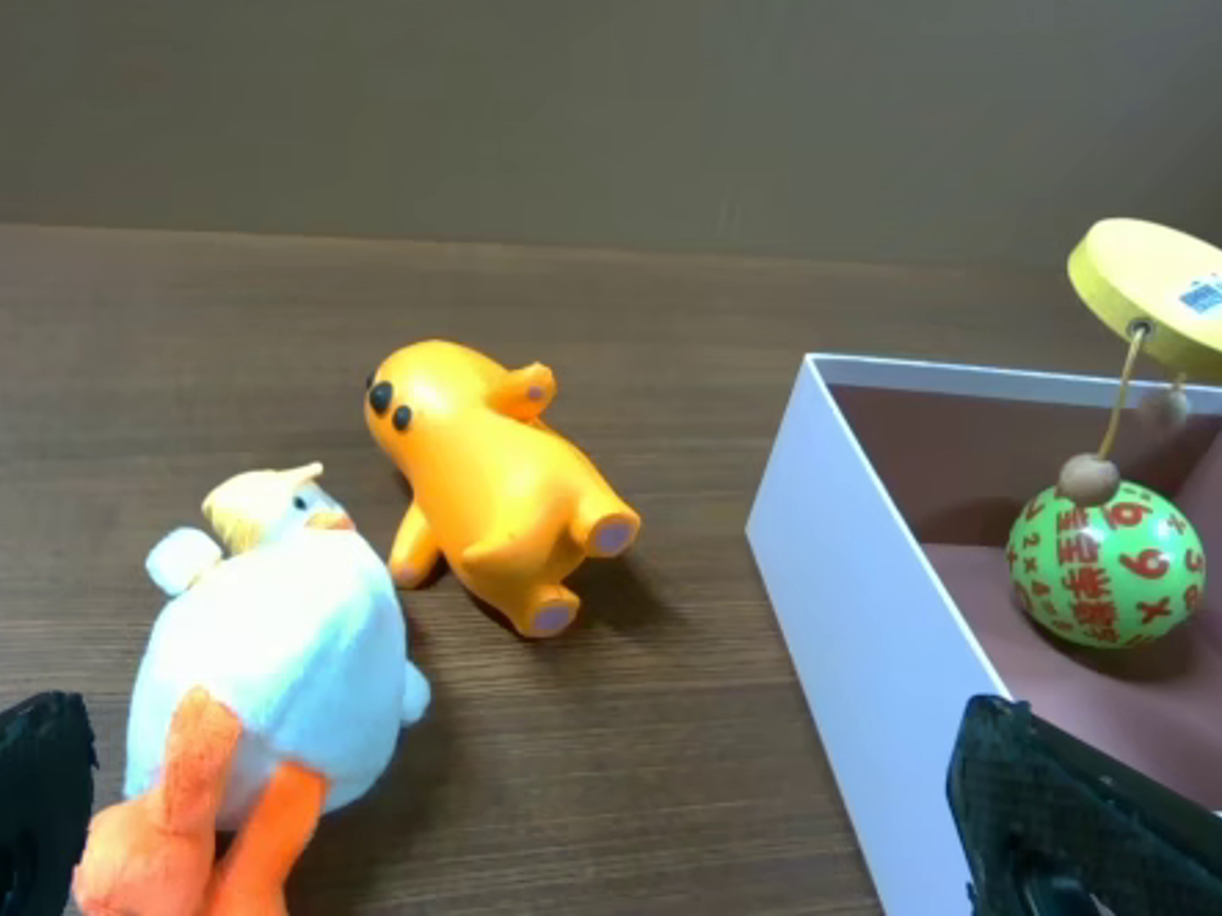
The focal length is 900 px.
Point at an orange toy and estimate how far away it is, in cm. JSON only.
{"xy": [514, 511], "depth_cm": 30.6}
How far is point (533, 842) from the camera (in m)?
0.26
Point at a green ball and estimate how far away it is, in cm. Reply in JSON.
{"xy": [1110, 558], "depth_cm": 32.1}
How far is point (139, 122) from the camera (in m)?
0.54
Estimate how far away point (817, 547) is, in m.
0.32
